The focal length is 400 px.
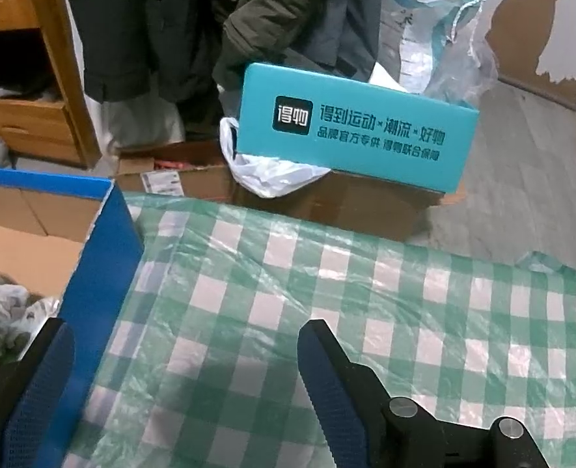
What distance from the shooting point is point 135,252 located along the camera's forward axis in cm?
38.7

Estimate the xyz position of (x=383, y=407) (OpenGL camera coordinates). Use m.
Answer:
(0.023, -0.038, -0.082)

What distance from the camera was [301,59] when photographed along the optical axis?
0.55 m

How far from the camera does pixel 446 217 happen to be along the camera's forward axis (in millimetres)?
997

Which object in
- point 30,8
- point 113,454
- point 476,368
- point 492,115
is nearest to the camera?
point 113,454

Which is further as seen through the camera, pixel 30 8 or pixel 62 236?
pixel 30 8

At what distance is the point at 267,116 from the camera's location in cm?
54.7

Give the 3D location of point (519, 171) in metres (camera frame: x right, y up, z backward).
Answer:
(0.778, 0.191, -1.154)

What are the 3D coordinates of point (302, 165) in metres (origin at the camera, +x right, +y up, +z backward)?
(0.023, 0.100, -0.583)

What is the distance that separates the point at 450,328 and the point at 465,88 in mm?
357

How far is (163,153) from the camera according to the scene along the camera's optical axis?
34.21 inches

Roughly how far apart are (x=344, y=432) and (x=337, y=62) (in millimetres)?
551

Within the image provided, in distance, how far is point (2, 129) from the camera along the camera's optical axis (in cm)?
84.5

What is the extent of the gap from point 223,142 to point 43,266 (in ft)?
1.04

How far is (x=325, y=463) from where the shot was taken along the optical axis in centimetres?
32.4

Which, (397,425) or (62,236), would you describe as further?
(62,236)

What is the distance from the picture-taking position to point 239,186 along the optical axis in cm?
73.2

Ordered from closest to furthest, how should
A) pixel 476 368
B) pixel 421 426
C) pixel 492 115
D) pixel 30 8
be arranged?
pixel 421 426
pixel 476 368
pixel 30 8
pixel 492 115

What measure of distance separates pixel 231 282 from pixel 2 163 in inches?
34.15

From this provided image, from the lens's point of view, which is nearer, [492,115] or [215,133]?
[215,133]

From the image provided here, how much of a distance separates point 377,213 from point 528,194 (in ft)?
2.44

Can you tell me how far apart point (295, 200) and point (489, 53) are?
16.58 inches

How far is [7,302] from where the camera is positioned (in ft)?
0.93
